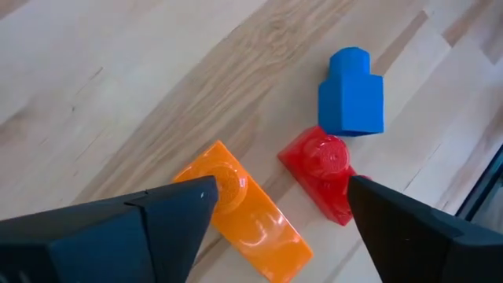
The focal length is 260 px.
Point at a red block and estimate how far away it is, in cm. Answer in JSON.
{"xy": [324, 174], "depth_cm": 15.0}
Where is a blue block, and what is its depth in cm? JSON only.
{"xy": [351, 93], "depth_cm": 15.8}
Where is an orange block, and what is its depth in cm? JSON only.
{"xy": [244, 208], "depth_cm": 13.4}
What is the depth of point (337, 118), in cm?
16.0
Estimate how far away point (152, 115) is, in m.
0.16
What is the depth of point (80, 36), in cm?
14.7
